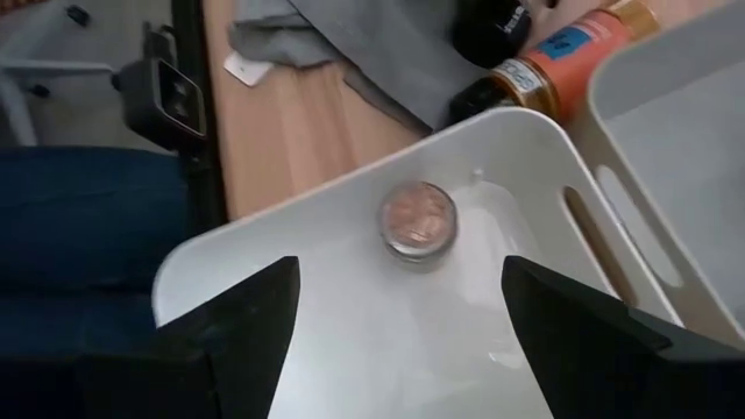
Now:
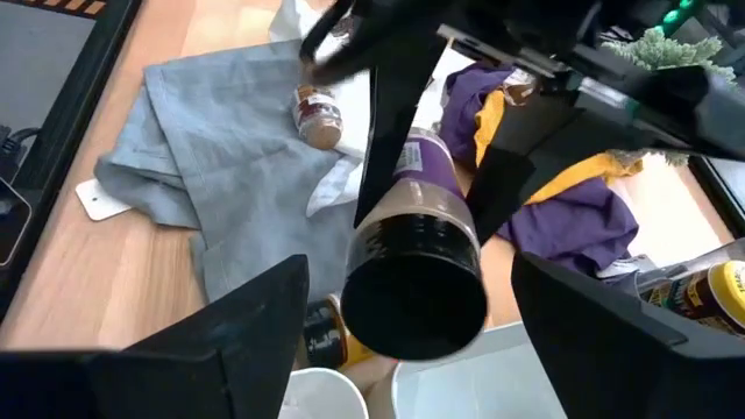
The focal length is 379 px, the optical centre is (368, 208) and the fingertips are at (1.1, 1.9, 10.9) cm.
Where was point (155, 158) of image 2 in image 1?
[271, 4]
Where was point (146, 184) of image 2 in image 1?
[274, 34]
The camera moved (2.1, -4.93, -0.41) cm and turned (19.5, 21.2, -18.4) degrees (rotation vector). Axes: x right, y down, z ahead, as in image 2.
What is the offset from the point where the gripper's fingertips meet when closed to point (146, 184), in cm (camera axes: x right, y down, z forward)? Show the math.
Match in image 1: (274, 34)
Lens distortion: small
Corrected for the turn = (274, 34) rotated by (-19.5, -21.2, 18.4) degrees = (170, 116)
Disparity in y = 116 − 184 = -68 px
Pixels from centre = 116 − 208 = -92 px
Depth = (focal length × move down − pixels from centre × move ahead) / disparity = (379 × (-4.93) − (-92) × (-0.41)) / (-68) = (-1868.47 − 37.72) / (-68) = -1906.19 / (-68) = 28.0 cm
Right of the camera ≈ -16.6 cm
Down from the camera ≈ -1.8 cm
Offset = (right, down, depth) − fingertips = (-16.6, -1.8, 28.0) − (1.1, 1.9, 10.9) = (-17.7, -3.7, 17.1) cm
Between the fingers? no
